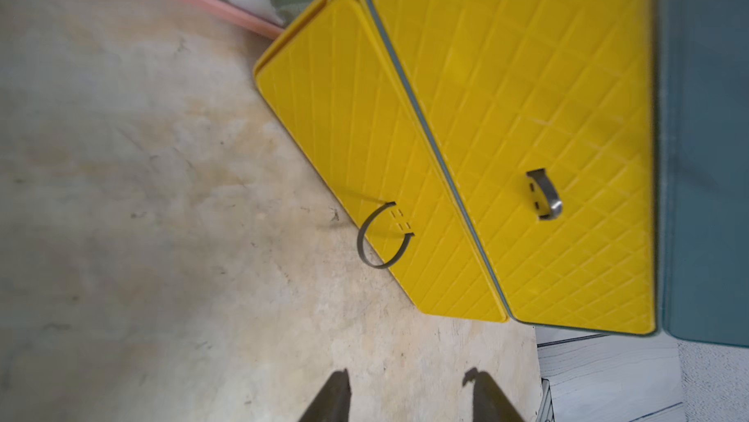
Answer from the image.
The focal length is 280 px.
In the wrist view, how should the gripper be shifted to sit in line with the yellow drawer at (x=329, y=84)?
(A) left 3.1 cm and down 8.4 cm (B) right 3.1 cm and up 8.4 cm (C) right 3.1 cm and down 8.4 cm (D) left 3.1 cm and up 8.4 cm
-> (D) left 3.1 cm and up 8.4 cm
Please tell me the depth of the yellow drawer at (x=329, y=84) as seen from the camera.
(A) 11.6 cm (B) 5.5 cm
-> (A) 11.6 cm
